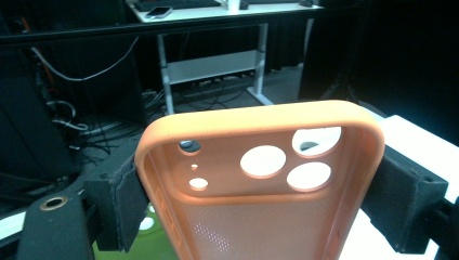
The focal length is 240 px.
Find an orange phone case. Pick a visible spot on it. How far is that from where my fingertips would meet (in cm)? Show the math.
Where the fingertips would meet: pixel (249, 145), depth ≈ 11.4 cm
Orange phone case: pixel (259, 179), depth ≈ 8.5 cm
Forward = object depth - fingertip depth = 8.5 - 11.4 = -2.9 cm
Right of the fingertips ≈ 0.1 cm
Down from the fingertips ≈ 1.0 cm
Total distance = sqrt(forward^2 + right^2 + down^2) = sqrt((-2.9)^2 + 0.1^2 + 1.0^2) = 3.1 cm
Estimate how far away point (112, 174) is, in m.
0.07
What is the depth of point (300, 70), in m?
2.44
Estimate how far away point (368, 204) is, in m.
0.08
